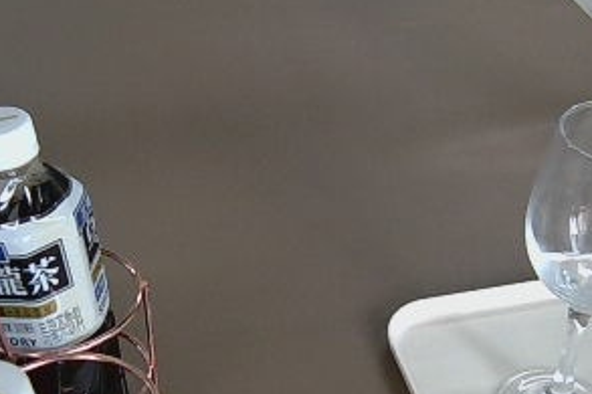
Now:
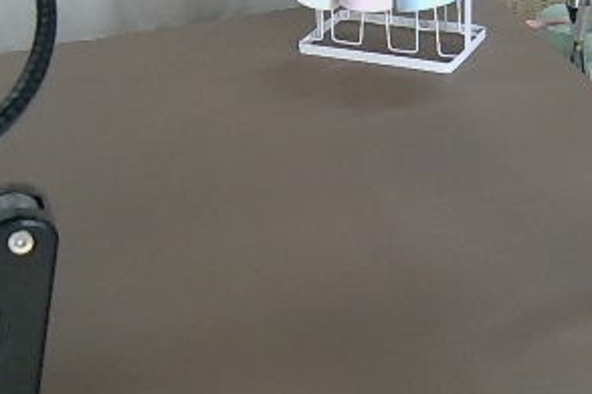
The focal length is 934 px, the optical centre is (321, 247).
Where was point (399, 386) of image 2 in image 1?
[287, 166]
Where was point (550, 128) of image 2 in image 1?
out of view
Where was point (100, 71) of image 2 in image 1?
out of view
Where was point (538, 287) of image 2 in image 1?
[431, 100]
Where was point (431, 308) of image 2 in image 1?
[328, 108]
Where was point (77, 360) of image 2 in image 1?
out of view
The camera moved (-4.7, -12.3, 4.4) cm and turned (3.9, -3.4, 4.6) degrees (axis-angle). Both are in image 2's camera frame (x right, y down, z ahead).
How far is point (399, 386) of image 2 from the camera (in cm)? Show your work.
Match in image 1: (287, 166)
Lens distortion: small
Without the rotation = (287, 166) rotated by (-3.9, 3.4, -4.6) degrees = (339, 231)
Disparity in y = 231 - 386 = -155 px
Pixels from centre = 231 - 247 = -16 px
Depth = (focal length * move down - pixels from centre * move ahead) / disparity = (934 * (-12.3) - (-16) * 4.4) / (-155) = (-11488.2 - (-70.4)) / (-155) = -11417.8 / (-155) = 73.7 cm
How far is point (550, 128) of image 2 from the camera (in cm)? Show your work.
Match in image 1: out of view, so can't triangulate
Estimated depth ≈ 105.6 cm
